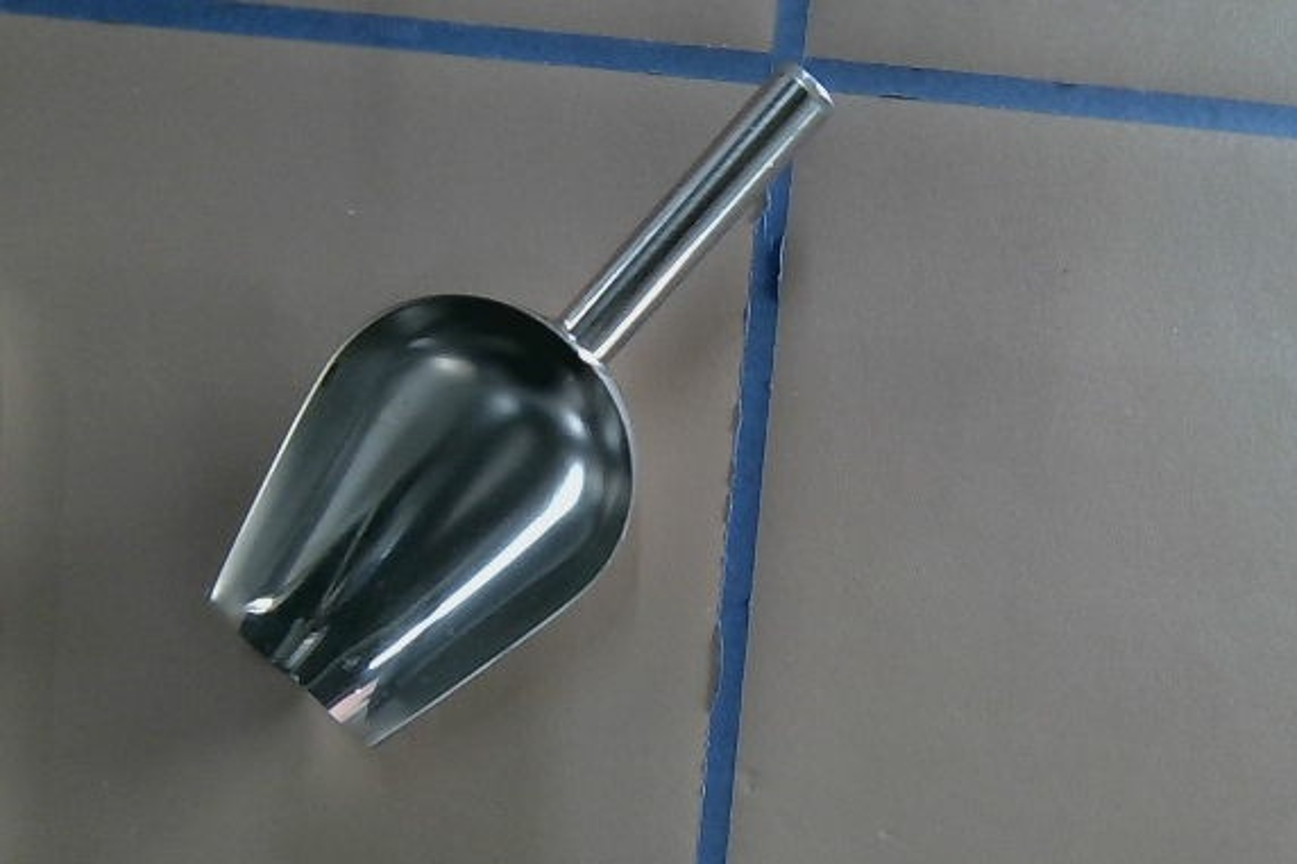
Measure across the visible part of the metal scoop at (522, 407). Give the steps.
True size ~ 23.3 cm
Edge pixels: (270, 660), (828, 101)
Size in the image = sqrt((828 - 270)**2 + (660 - 101)**2) = 790 px
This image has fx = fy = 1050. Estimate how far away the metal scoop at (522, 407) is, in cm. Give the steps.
Depth = focal length * true size / size in the image = 1050 * 23.3 / 790 = 31.0 cm
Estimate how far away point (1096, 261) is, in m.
0.335
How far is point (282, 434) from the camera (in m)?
0.336
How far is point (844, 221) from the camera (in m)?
0.333
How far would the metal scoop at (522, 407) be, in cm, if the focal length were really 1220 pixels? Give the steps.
Depth = focal length * true size / size in the image = 1220 * 23.3 / 790 = 36.0 cm
